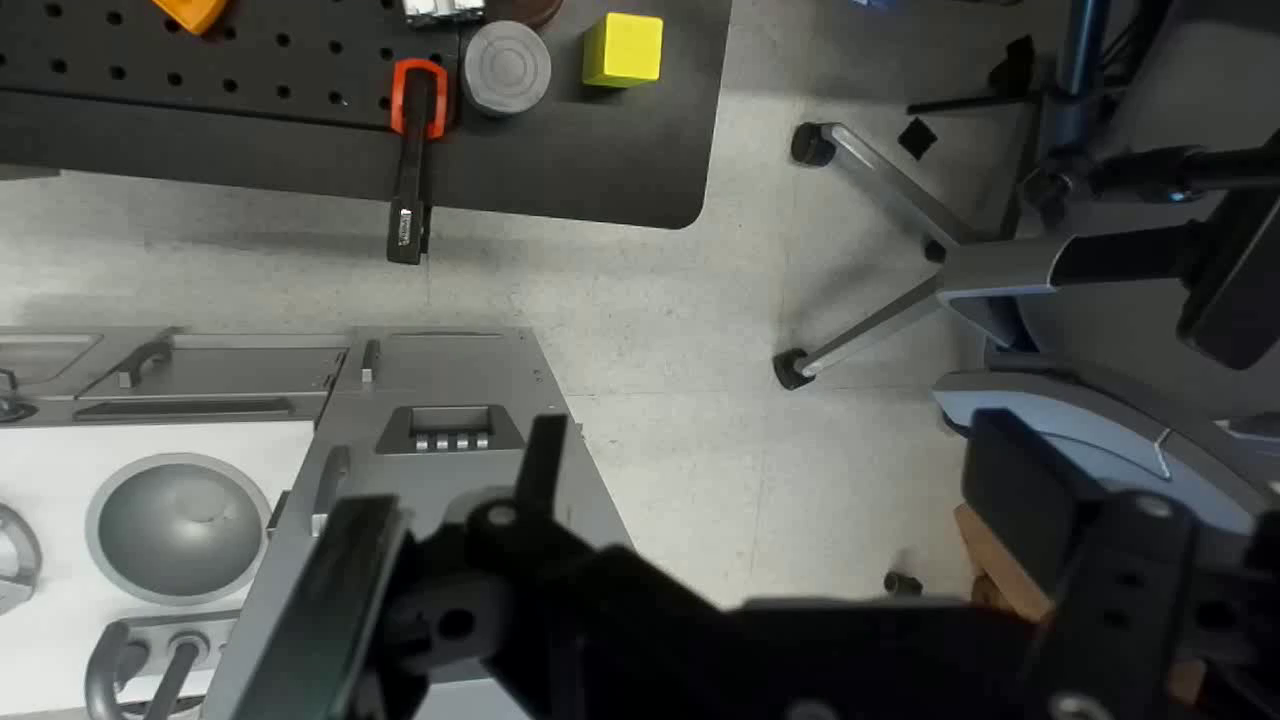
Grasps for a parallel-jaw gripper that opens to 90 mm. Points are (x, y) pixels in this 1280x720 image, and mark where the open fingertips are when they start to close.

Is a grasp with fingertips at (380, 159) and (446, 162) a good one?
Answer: Yes

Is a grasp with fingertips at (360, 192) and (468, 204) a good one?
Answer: Yes

